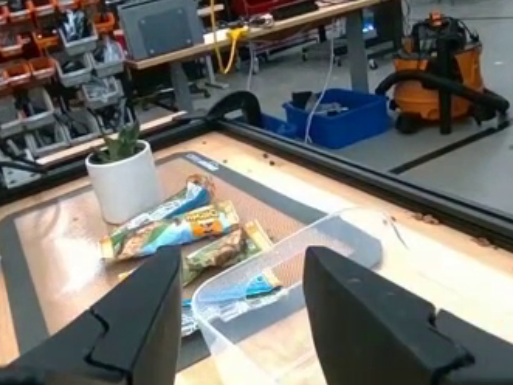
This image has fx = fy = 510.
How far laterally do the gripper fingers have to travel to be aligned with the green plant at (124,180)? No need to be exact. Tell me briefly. Something like 89 mm left.
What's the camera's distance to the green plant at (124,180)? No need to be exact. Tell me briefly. 546 mm, roughly.
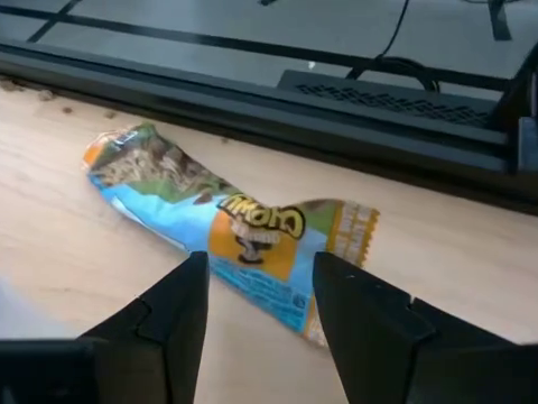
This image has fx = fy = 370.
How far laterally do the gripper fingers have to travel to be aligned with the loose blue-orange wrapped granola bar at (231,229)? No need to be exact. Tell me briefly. Something like 9 mm left.
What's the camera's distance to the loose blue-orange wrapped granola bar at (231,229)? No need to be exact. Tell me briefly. 122 mm, roughly.
